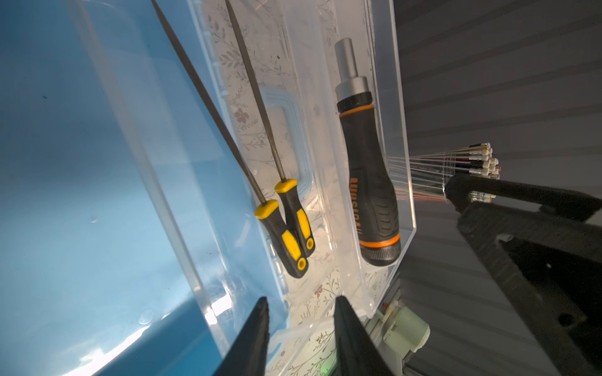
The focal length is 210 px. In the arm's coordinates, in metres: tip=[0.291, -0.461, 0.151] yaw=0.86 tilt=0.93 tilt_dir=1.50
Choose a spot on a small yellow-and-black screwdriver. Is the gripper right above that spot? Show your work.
Small yellow-and-black screwdriver: pixel (285, 243)
Where the gripper would land: (187, 255)
Gap right in the image ≈ 0.032 m
Gap up in the image ≈ 0.017 m
Image right, in the arm's axes = (cos(yaw), sin(yaw)) = (cos(0.86), sin(0.86)) = (0.652, 0.758)
Image up, in the arm's axes = (-sin(yaw), cos(yaw)) = (-0.758, 0.652)
Move = gap right × image right + gap up × image up = 0.032 × (0.652, 0.758) + 0.017 × (-0.758, 0.652) = (0.008, 0.035) m
Target = tip + move = (0.291, -0.461) + (0.008, 0.035) = (0.299, -0.426) m
Length of the move = √(0.008² + 0.035²) = 0.036 m
Lined up (within 0.02 m)? 0.036 ≥ 0.02, so no
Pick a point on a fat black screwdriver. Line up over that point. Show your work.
Fat black screwdriver: pixel (371, 185)
Where the gripper would land: (187, 255)
Gap right in the image ≈ 0.071 m
Gap up in the image ≈ 0.054 m
Image right, in the arm's axes = (cos(yaw), sin(yaw)) = (cos(0.86), sin(0.86)) = (0.652, 0.758)
Image up, in the arm's axes = (-sin(yaw), cos(yaw)) = (-0.758, 0.652)
Move = gap right × image right + gap up × image up = 0.071 × (0.652, 0.758) + 0.054 × (-0.758, 0.652) = (0.005, 0.089) m
Target = tip + move = (0.291, -0.461) + (0.005, 0.089) = (0.296, -0.372) m
Length of the move = √(0.005² + 0.089²) = 0.089 m
Lined up already (within 0.02 m)? 0.089 ≥ 0.02, so no
